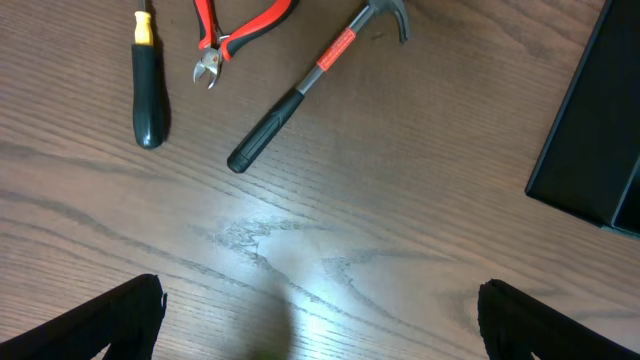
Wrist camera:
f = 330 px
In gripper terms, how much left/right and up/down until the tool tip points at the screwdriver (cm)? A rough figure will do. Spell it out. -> Thirteen centimetres left, one centimetre up.
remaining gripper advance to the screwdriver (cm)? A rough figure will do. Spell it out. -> Seventeen centimetres.
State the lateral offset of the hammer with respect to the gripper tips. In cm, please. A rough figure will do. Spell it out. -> Six centimetres left.
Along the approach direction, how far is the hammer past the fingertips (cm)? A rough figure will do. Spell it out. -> Seventeen centimetres.
